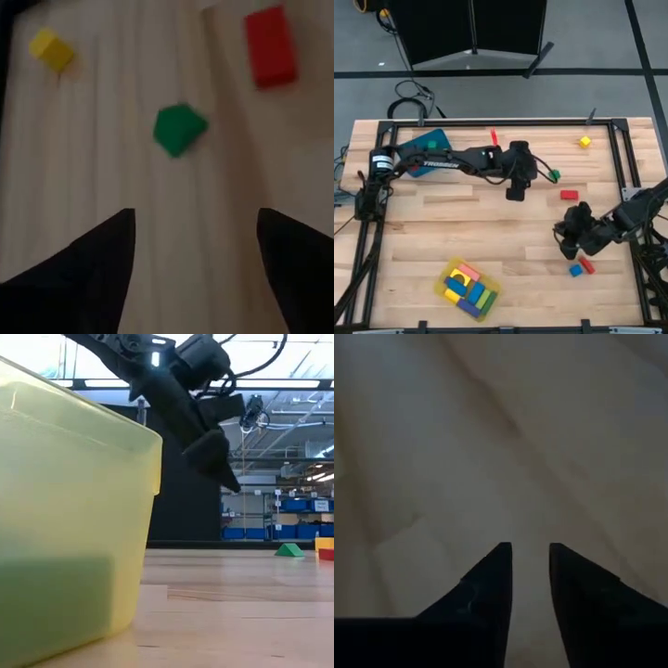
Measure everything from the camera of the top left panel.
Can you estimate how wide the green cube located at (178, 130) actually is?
40 mm
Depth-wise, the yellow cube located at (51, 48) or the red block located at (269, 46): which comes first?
The red block
